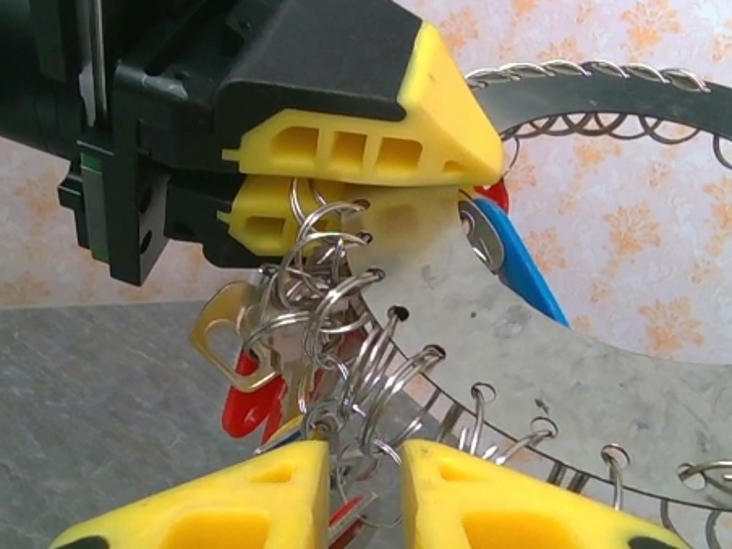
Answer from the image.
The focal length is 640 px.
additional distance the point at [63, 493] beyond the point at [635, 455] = 0.349 m
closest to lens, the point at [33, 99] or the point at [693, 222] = The point at [33, 99]
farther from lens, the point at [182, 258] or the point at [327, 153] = The point at [182, 258]
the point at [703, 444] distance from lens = 0.104 m
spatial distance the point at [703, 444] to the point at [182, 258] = 0.787 m
